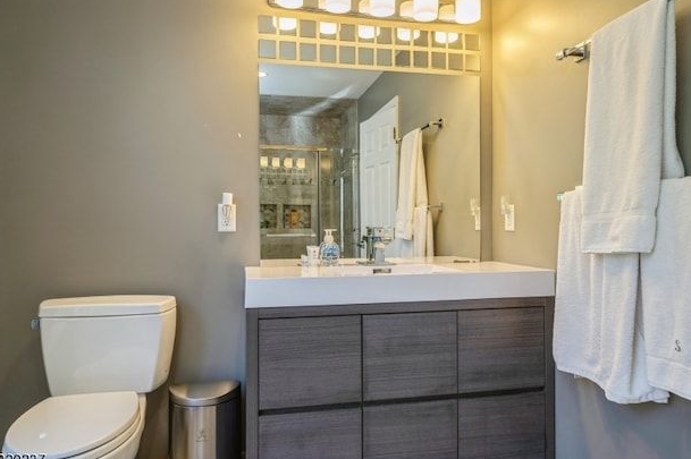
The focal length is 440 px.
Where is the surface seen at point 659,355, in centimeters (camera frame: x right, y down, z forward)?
(85, 34, 118)

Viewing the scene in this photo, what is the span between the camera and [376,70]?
210cm

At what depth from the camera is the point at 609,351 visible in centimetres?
133

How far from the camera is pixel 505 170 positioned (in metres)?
2.09

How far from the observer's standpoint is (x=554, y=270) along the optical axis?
5.72ft

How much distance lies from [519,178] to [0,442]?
2.45 meters

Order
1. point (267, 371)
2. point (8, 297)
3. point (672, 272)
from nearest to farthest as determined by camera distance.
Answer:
point (672, 272) → point (267, 371) → point (8, 297)

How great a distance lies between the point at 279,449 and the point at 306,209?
39.5 inches

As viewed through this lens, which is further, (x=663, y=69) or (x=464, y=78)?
(x=464, y=78)

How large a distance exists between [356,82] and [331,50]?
0.18m

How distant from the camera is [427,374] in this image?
1622mm

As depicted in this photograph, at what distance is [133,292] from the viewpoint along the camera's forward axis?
6.17 ft

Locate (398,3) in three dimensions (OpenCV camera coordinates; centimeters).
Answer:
(26, -109, 211)

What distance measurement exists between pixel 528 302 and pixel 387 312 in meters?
0.57

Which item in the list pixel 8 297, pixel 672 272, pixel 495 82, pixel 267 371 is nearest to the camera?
pixel 672 272

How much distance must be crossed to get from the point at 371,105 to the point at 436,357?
119cm

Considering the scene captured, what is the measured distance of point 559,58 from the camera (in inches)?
61.2

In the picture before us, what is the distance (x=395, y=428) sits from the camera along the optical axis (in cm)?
160

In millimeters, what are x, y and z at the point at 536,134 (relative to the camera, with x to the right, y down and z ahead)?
(806, -403, 1851)

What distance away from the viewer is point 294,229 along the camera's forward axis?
80.0 inches

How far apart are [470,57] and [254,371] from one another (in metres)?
1.78

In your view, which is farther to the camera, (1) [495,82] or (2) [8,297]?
(1) [495,82]

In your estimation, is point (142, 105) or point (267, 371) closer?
point (267, 371)
